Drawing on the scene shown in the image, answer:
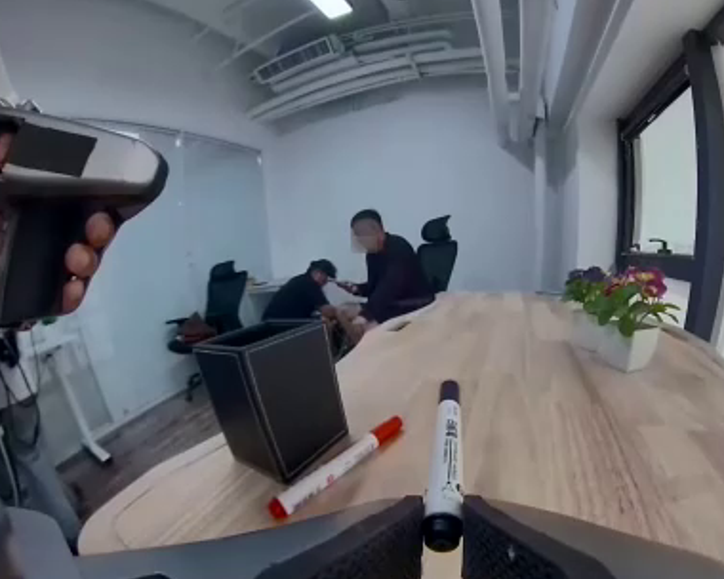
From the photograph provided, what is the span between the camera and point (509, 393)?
295 mm

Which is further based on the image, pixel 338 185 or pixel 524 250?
pixel 338 185

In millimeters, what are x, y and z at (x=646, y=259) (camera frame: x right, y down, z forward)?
(1335, -233, 990)

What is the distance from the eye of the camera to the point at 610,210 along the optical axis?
1.321m

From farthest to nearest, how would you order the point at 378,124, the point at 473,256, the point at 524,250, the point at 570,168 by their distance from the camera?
1. the point at 378,124
2. the point at 473,256
3. the point at 524,250
4. the point at 570,168

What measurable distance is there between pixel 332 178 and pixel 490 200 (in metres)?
1.722

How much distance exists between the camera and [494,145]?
8.197 feet

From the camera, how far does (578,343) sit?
1.320 feet

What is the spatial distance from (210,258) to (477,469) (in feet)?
10.870

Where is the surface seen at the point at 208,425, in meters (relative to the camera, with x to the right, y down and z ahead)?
(-1.093, 0.857, 1.810)

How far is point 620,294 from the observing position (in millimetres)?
284

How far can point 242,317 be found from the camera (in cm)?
325.7

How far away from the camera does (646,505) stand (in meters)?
0.093

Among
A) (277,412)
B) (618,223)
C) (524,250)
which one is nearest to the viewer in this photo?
(277,412)

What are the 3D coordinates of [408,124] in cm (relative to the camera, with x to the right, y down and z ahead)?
(39.5, -169.2, 286.5)

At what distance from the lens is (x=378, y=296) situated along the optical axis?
1712 millimetres

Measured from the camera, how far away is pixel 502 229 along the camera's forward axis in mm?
2536

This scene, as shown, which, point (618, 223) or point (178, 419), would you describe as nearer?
point (618, 223)

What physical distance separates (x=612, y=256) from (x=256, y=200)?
3.598 meters

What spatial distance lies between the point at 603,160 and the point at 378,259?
1.534 m

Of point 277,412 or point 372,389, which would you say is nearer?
point 277,412

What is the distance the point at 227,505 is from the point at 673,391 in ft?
1.646

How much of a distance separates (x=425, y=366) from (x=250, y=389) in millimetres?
291
